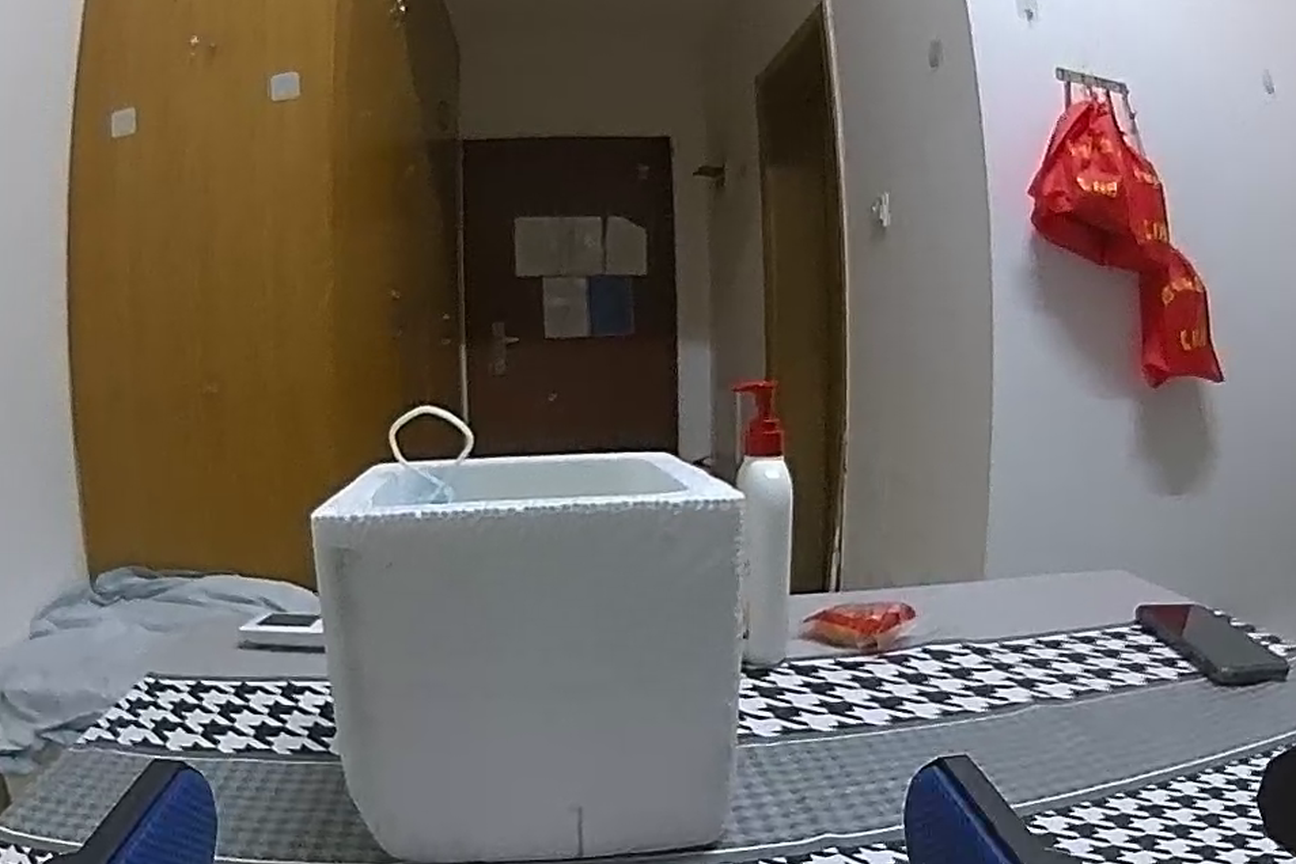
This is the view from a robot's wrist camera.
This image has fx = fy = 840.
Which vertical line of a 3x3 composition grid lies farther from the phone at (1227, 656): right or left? left
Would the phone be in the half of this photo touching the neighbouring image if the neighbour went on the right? yes
